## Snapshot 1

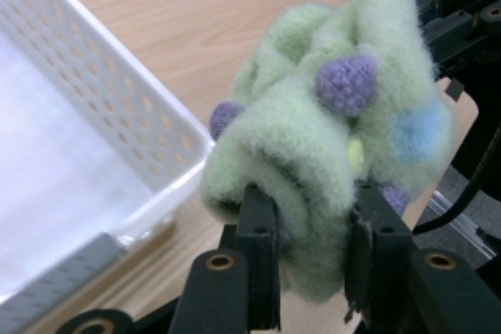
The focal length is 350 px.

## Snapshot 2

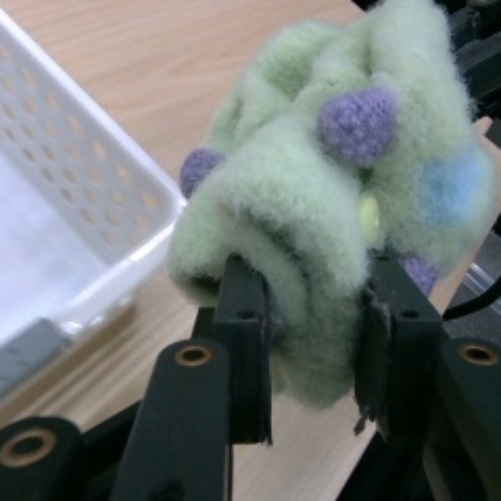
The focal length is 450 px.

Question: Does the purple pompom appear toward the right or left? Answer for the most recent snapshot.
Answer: Right.

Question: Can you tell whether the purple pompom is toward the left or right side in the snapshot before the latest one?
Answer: Right.

